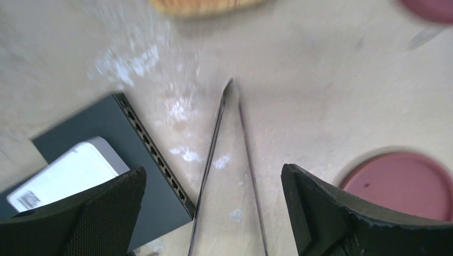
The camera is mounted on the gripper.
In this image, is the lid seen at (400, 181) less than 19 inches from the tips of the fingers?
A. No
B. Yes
B.
